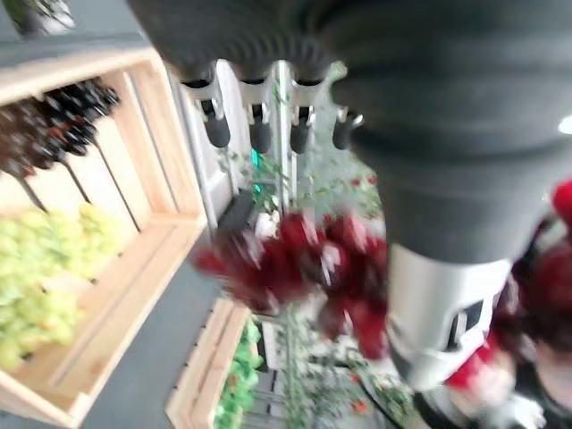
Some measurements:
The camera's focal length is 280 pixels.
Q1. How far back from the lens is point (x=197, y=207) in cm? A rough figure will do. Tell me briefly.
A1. I'd say 57 cm.

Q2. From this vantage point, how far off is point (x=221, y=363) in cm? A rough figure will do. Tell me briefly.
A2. Approximately 84 cm.

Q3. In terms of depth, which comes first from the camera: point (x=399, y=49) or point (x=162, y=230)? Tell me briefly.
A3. Point (x=399, y=49) is closest.

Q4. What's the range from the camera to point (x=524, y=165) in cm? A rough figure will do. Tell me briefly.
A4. The camera is 5 cm from point (x=524, y=165).

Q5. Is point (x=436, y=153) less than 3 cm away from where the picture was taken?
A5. No.

